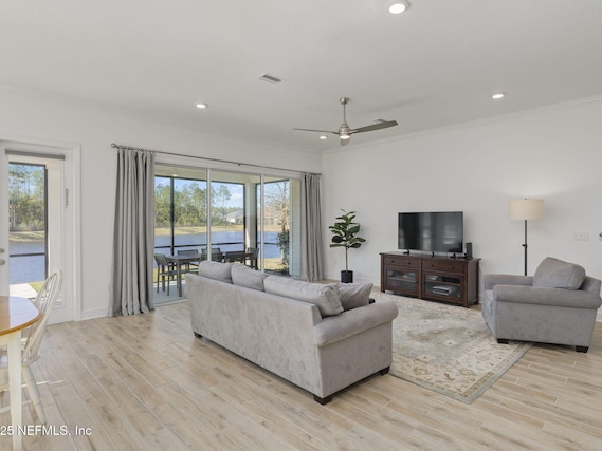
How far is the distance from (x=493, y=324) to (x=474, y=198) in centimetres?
256

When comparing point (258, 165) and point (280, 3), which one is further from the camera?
point (258, 165)

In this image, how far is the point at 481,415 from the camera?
94.8 inches

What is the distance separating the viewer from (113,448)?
217cm

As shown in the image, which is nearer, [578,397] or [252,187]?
[578,397]

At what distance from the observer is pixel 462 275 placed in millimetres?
5268

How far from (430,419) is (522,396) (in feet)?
2.86

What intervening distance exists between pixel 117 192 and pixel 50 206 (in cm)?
82

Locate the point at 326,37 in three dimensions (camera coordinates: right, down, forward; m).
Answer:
(0.22, -1.63, 3.00)

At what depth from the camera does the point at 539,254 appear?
16.4 ft

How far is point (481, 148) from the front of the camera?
5549 millimetres

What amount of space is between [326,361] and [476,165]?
4.54 meters

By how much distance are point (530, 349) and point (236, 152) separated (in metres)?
5.43

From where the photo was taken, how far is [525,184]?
201 inches

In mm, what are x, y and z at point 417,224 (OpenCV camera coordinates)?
(2051, -19, 6035)

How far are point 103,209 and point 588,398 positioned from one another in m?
5.79

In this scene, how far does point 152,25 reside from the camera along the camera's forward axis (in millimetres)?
2850

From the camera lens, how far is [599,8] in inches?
99.2

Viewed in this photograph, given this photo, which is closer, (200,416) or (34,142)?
(200,416)

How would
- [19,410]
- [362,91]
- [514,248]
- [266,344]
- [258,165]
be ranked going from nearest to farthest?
1. [19,410]
2. [266,344]
3. [362,91]
4. [514,248]
5. [258,165]

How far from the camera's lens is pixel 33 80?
4036 millimetres

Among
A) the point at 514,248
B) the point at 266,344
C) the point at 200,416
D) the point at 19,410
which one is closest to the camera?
the point at 19,410

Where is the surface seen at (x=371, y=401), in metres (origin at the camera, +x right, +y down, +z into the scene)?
(0.54, 1.35, 2.64)
